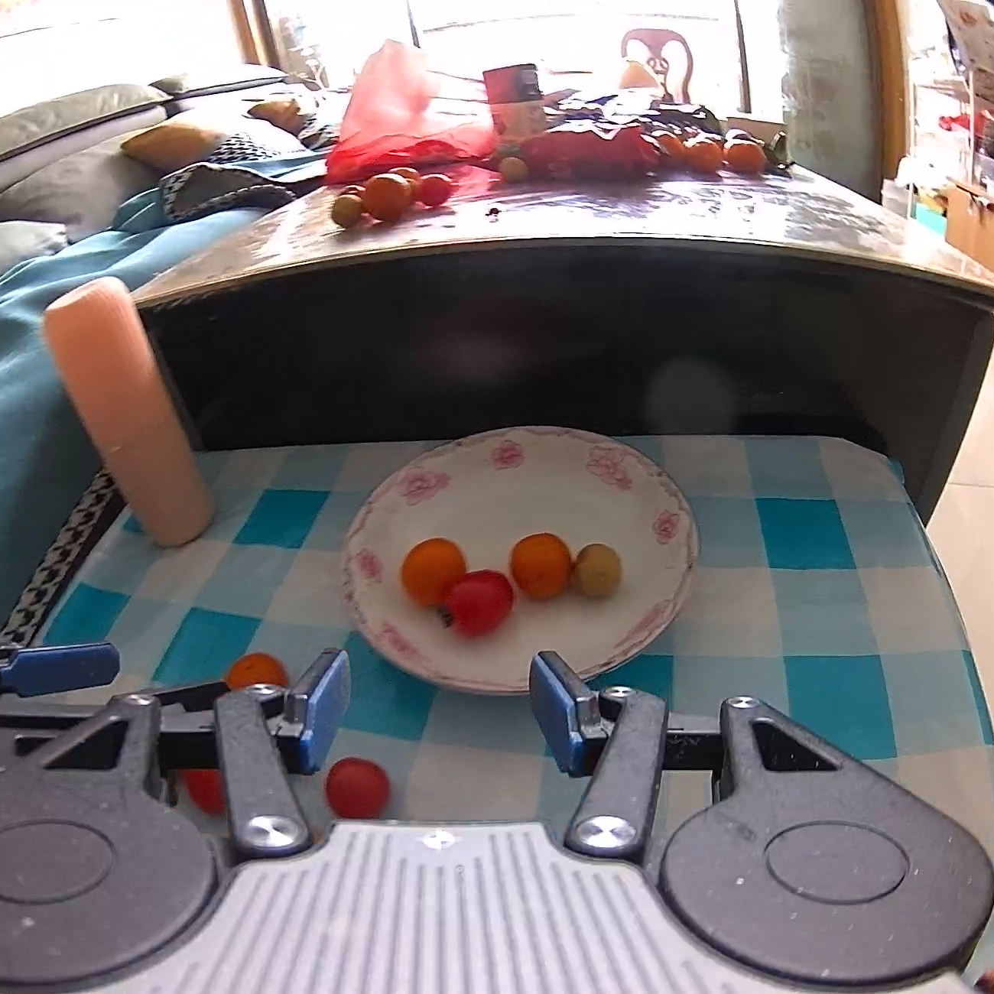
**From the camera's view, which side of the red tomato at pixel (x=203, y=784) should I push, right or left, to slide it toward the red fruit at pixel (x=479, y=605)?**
left

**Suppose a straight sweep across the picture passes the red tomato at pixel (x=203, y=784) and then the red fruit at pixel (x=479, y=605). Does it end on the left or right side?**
right

